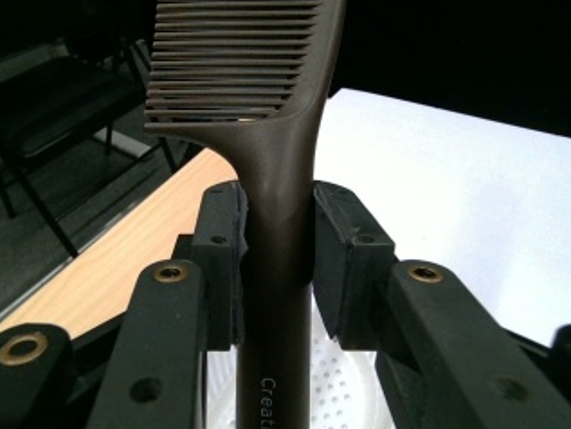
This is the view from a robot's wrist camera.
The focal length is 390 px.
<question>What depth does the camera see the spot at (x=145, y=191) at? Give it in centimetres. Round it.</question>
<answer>136</answer>
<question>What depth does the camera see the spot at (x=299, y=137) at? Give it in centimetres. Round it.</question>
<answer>10</answer>
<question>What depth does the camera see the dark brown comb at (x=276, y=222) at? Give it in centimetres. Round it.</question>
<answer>10</answer>
